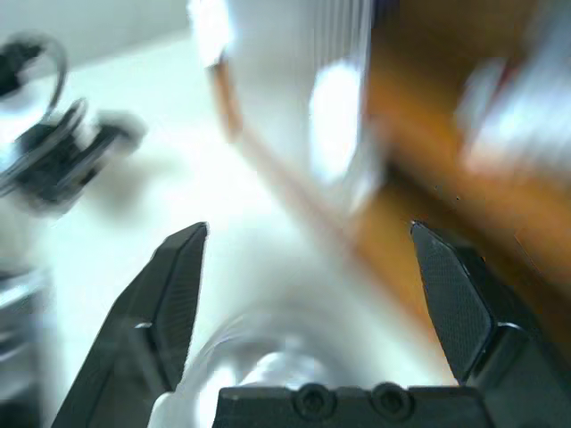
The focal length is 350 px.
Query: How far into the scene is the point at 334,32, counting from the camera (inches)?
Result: 7.7in.
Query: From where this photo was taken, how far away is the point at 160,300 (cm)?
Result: 7.2cm.
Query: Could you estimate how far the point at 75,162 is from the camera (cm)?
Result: 30.3cm.
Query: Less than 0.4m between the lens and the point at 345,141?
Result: Yes.
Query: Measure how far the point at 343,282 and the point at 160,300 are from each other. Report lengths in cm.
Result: 27.4cm.
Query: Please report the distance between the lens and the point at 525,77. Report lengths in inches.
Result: 6.0in.
